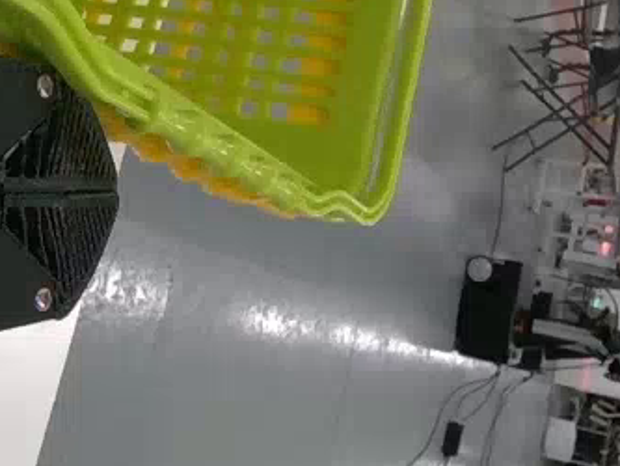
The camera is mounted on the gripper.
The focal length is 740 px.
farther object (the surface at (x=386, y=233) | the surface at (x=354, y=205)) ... the surface at (x=386, y=233)
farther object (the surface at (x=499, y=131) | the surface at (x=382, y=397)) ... the surface at (x=499, y=131)
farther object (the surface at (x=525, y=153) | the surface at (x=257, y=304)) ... the surface at (x=525, y=153)
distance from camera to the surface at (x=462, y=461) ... 16.2 feet
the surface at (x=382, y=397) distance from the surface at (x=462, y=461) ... 6.4 feet
